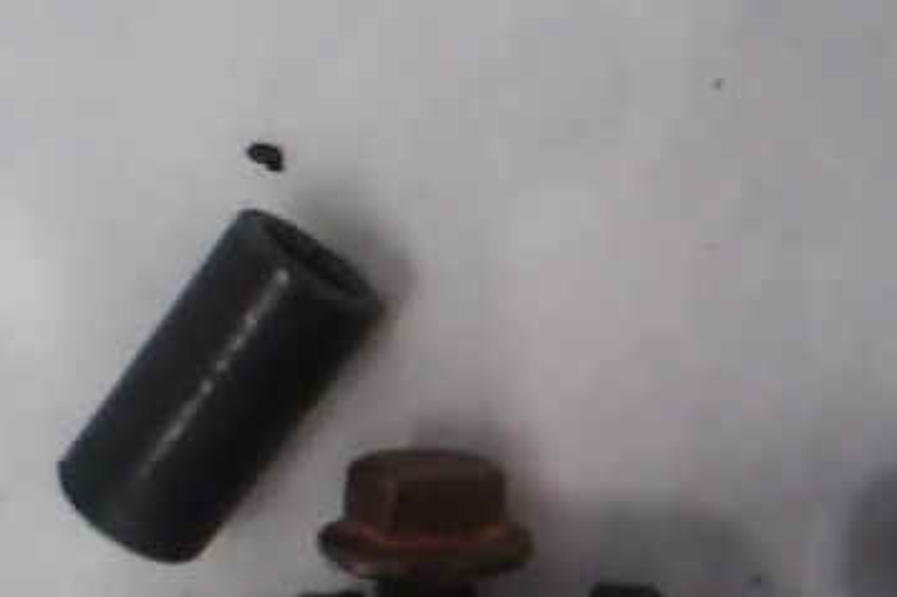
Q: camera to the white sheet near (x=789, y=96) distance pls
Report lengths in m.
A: 0.114 m.
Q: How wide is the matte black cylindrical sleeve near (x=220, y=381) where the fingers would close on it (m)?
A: 0.016 m.
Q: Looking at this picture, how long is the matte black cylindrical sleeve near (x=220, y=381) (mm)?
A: 35 mm.
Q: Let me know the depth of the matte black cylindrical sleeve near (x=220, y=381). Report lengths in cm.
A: 11.4 cm.
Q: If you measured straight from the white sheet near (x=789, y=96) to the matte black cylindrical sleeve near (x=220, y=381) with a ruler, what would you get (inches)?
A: 2.3 in.
